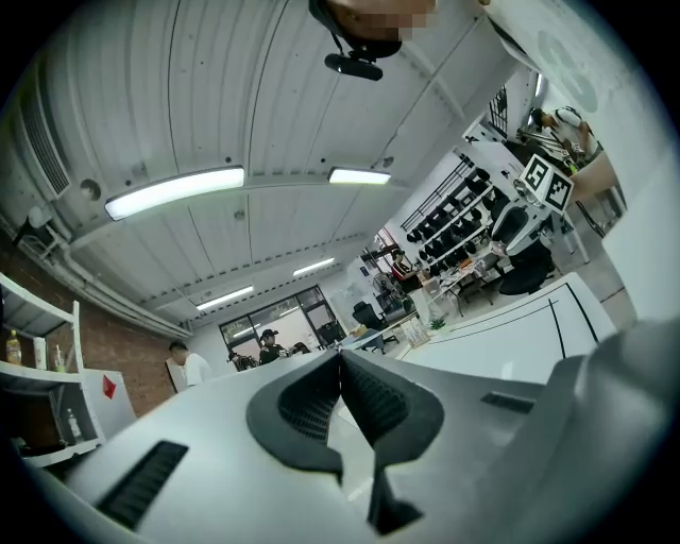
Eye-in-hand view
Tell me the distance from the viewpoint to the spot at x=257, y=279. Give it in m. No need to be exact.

Estimated at 3.7 metres.

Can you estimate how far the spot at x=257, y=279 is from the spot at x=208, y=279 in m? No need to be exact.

Around 1.2 metres.

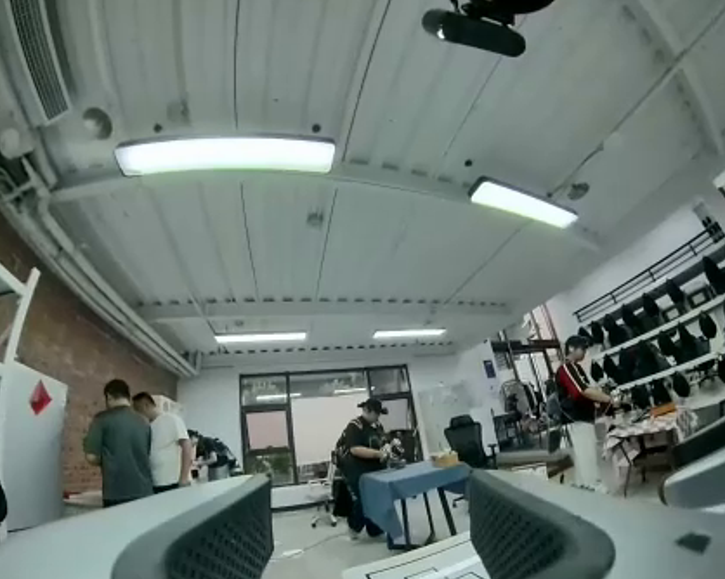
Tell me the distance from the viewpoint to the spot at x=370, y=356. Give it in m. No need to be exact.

Estimated at 5.2 metres.

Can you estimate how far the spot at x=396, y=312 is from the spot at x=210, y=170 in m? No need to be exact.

Around 2.9 metres.

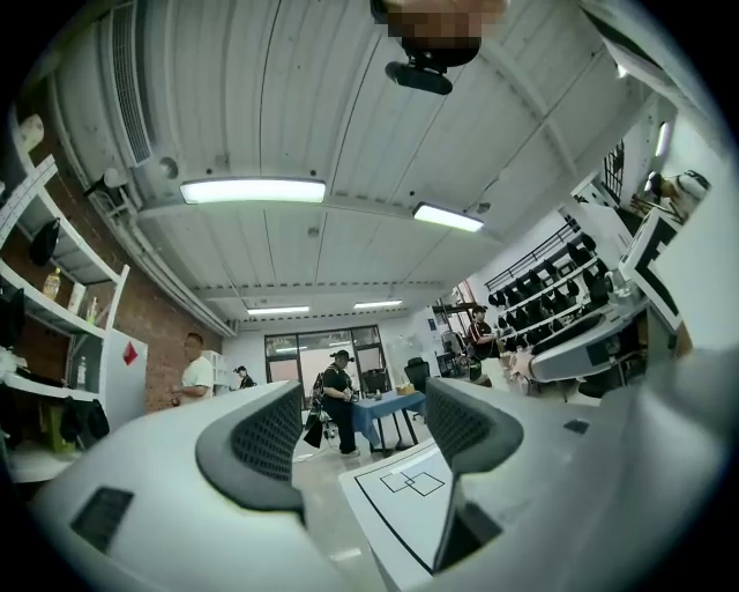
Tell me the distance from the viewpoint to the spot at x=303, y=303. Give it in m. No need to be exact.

Estimated at 3.9 metres.

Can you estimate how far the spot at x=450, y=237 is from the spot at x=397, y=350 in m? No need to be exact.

Around 3.5 metres.

